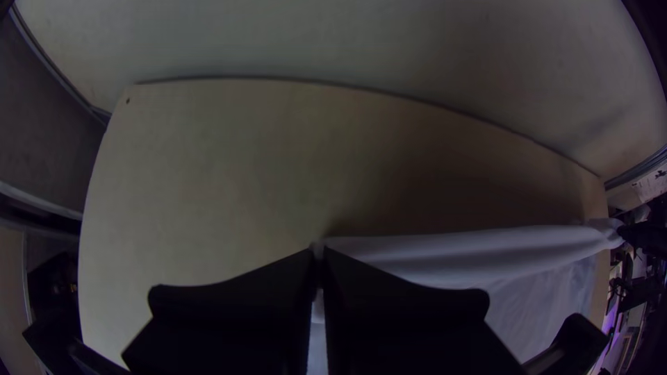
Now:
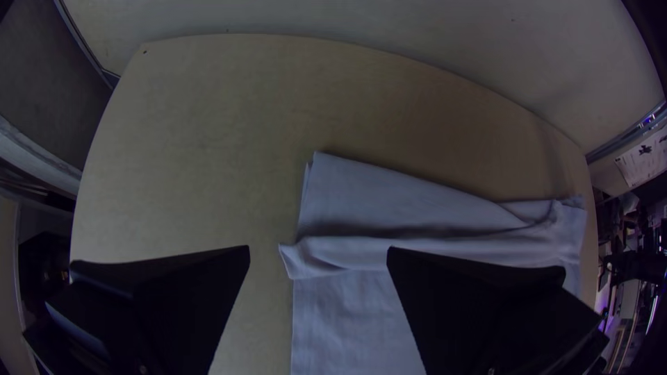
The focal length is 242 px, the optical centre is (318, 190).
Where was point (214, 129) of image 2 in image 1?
[213, 217]
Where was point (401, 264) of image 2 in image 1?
on the gripper
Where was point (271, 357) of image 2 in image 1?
out of view
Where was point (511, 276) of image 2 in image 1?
on the gripper
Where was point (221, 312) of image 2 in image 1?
on the gripper
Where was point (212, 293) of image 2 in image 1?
on the gripper
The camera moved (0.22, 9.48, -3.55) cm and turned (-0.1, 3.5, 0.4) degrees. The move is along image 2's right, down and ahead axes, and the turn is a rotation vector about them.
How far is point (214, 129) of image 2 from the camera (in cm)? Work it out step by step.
Same point in image 1: (213, 217)
Lens distortion: too large to triangulate
Depth by eye ~ 24.6 cm
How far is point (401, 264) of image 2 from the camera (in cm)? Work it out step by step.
Same point in image 1: it moves with the camera, so can't triangulate
Depth by eye ~ 9.1 cm
